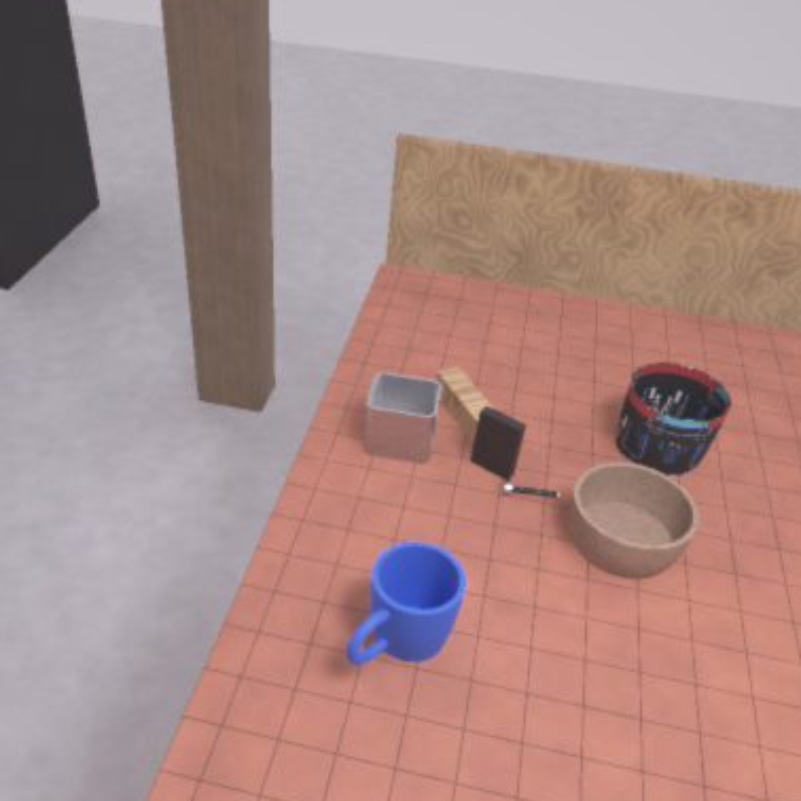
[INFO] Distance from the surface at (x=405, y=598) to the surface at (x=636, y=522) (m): 0.263m
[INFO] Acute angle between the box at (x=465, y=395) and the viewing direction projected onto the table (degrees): 29 degrees
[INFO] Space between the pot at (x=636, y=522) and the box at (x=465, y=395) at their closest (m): 0.123m
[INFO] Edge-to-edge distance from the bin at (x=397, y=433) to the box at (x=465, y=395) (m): 0.029m
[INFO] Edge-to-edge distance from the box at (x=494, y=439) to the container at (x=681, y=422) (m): 0.126m
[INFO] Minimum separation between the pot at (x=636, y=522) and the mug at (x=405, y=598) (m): 0.151m
